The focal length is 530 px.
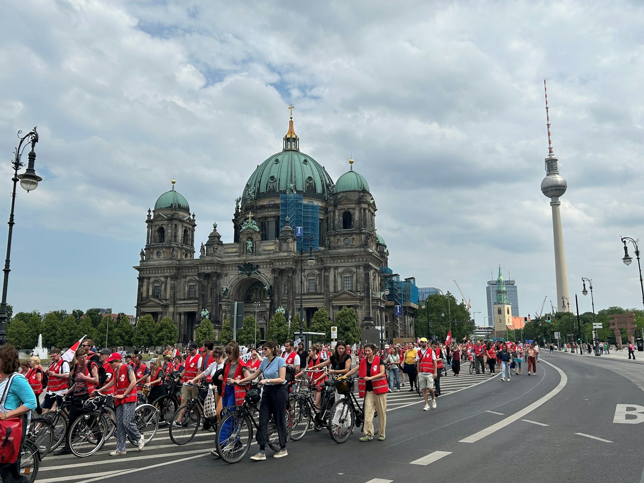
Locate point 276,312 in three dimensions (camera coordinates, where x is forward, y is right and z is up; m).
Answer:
(74.18, -6.43, -9.93)

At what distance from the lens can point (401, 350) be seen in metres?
27.0

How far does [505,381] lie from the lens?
2594 cm

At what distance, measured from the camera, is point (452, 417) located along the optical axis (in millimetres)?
13776

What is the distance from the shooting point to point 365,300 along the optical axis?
2982 inches

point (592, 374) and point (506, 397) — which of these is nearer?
point (506, 397)

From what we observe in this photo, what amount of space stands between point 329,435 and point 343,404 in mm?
1231

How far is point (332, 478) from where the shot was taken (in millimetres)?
7887

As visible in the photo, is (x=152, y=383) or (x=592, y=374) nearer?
(x=152, y=383)

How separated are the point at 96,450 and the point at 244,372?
346 centimetres

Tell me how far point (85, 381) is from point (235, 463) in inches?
148

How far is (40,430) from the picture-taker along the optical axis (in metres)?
9.69

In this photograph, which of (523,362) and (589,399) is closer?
(589,399)

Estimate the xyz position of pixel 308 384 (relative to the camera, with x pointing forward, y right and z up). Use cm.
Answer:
(1260, -33, -341)

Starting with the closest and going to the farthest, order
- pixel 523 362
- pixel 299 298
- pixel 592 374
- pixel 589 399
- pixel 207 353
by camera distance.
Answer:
pixel 207 353 < pixel 589 399 < pixel 592 374 < pixel 523 362 < pixel 299 298

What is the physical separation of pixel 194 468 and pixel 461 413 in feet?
27.9

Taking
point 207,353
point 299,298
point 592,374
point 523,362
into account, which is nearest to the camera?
point 207,353

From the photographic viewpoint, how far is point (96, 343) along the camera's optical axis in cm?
7951

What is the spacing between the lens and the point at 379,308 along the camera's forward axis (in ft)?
258

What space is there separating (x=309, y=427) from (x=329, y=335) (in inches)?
2167

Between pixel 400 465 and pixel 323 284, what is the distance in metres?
70.5

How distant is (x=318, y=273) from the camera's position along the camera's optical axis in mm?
79934

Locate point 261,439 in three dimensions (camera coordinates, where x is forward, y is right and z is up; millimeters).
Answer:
(9292, -1070, -3477)
